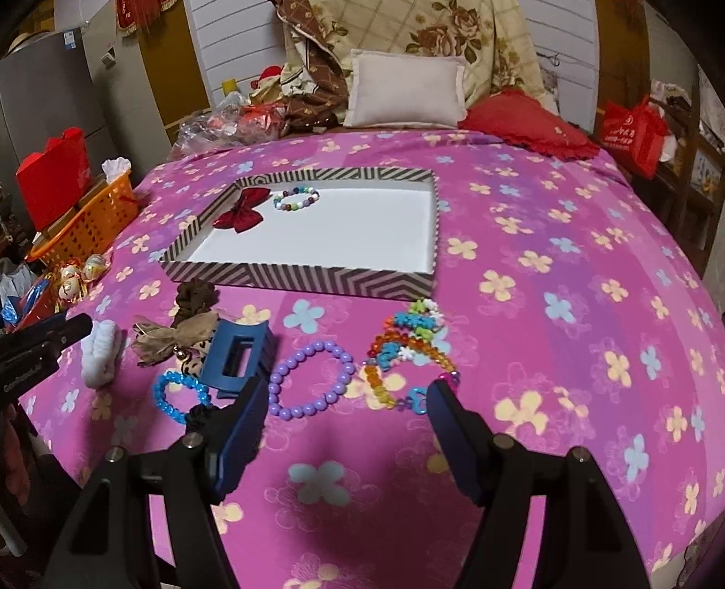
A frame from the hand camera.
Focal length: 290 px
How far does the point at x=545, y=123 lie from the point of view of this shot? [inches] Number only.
21.5
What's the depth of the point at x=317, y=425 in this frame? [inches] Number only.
7.4
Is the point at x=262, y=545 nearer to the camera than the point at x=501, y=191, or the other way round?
point at x=262, y=545
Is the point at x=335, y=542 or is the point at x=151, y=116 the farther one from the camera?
point at x=151, y=116
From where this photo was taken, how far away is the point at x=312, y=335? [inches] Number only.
9.7
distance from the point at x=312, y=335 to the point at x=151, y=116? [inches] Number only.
66.4
